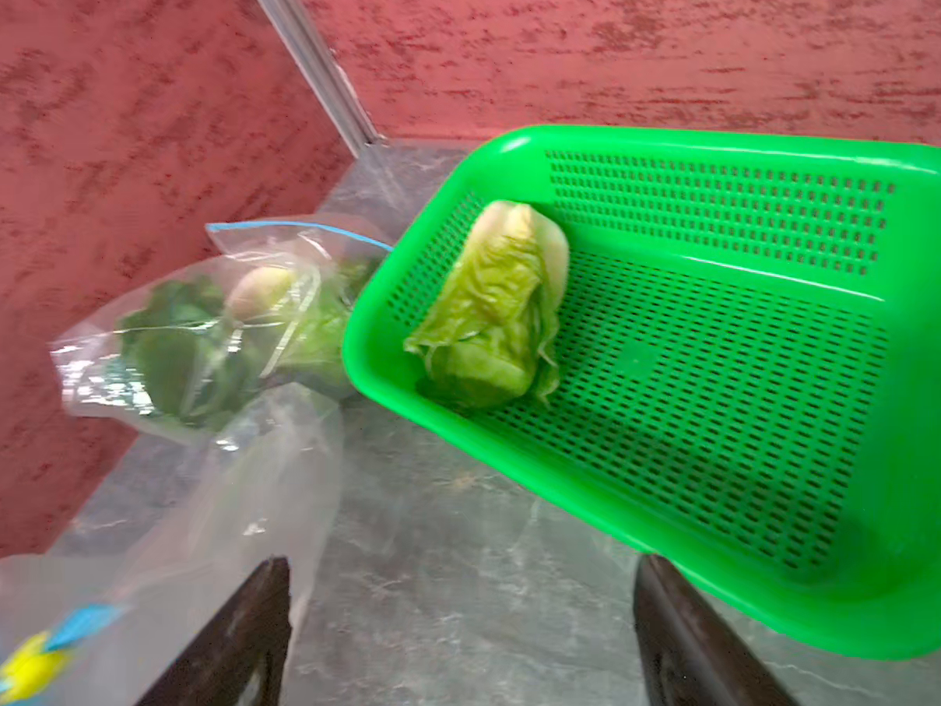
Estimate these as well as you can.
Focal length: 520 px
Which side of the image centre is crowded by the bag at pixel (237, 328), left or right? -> left
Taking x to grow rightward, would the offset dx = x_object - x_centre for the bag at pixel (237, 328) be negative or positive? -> negative
